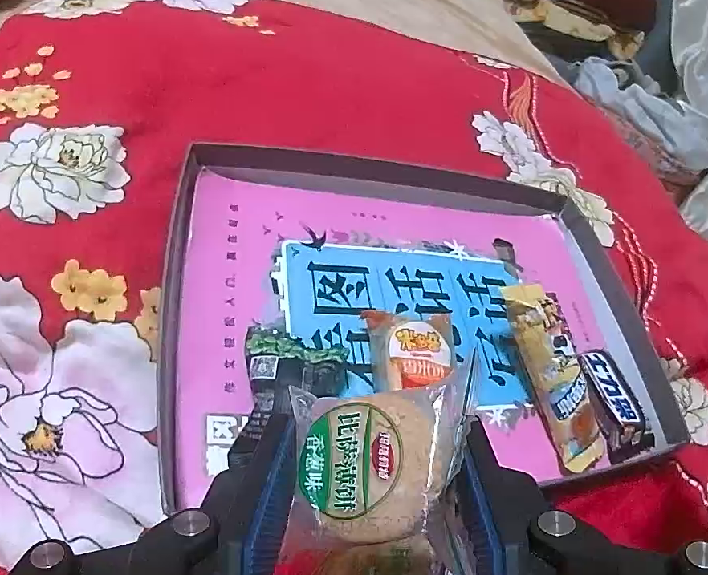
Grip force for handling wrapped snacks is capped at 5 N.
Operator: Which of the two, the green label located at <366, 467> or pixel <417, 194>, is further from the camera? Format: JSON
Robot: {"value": "pixel <417, 194>"}
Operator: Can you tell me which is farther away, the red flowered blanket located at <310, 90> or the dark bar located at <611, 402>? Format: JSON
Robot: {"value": "red flowered blanket"}
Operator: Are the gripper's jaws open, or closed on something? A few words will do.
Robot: Closed on a wrapped snack
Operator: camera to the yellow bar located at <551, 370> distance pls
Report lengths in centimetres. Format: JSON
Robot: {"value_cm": 26}
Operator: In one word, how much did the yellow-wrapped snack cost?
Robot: Unknown
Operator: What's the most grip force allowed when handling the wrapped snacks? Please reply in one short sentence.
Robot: The grip force is limited to 5 N.
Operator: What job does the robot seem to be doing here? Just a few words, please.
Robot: Moving packaged snacks
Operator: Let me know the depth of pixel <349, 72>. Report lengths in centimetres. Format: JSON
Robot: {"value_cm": 48}
